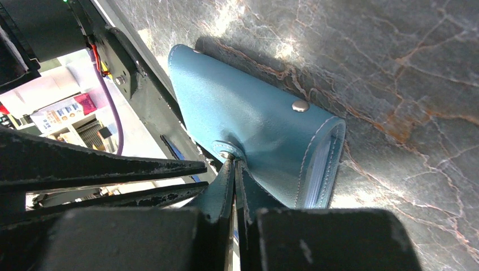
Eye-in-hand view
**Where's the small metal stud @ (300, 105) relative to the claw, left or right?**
right

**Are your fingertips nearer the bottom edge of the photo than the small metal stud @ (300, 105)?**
yes

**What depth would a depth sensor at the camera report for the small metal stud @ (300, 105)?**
roughly 9.5 cm

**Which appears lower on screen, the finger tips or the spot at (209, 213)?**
the spot at (209, 213)

